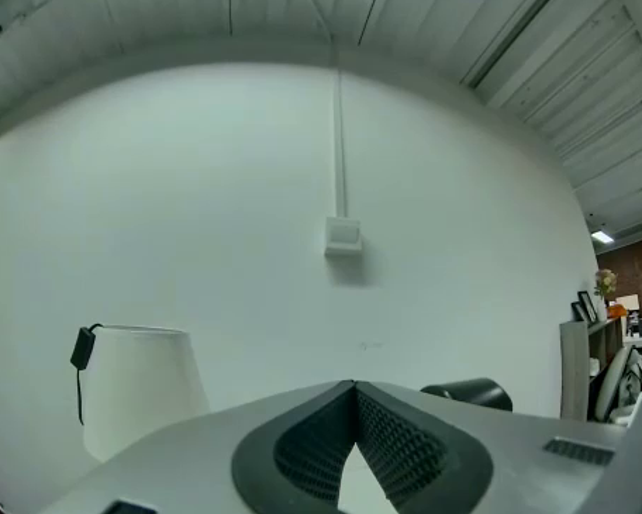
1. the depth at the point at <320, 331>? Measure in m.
The point at <320, 331> sits about 0.462 m away.
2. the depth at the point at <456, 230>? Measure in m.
The point at <456, 230> sits about 0.596 m away.
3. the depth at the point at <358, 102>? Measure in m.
The point at <358, 102> sits about 0.713 m away.
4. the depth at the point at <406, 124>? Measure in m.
The point at <406, 124> sits about 0.713 m away.
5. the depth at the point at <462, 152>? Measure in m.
The point at <462, 152> sits about 0.724 m away.
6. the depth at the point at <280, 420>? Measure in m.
The point at <280, 420> sits about 0.065 m away.
